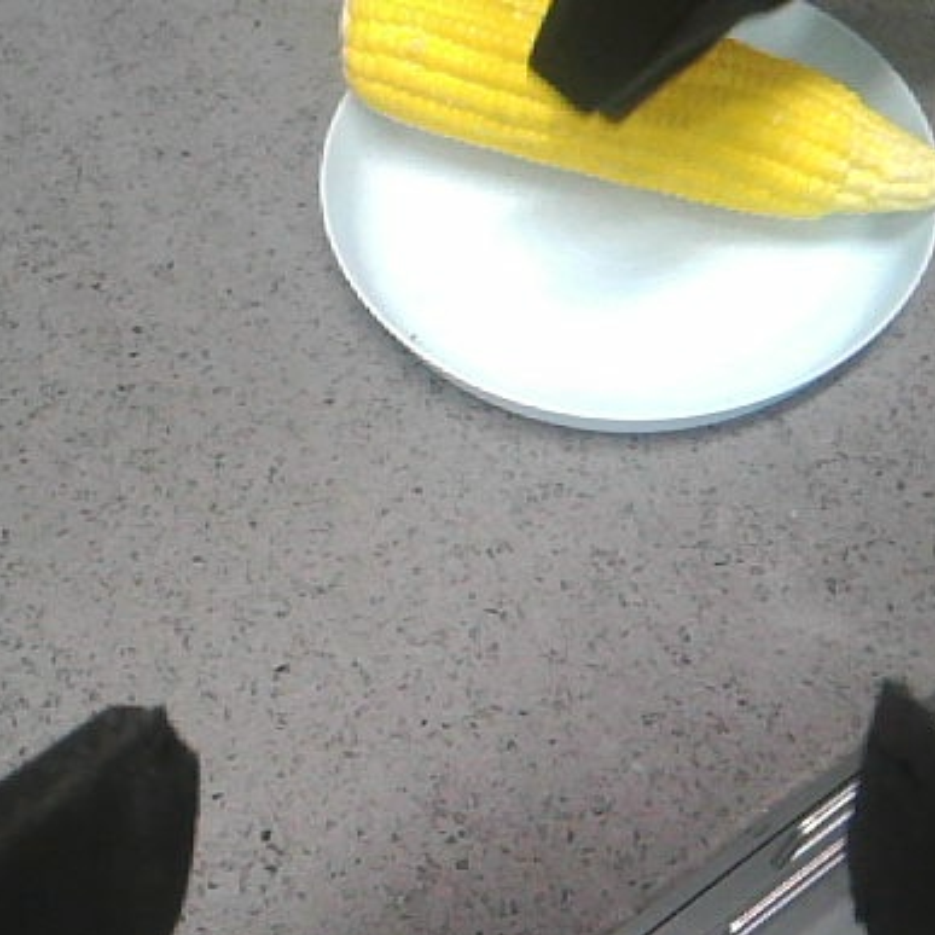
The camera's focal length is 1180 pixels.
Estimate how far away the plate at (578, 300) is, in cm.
33.4
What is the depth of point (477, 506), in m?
0.32
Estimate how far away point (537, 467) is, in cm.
32.7
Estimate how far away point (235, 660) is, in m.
0.30
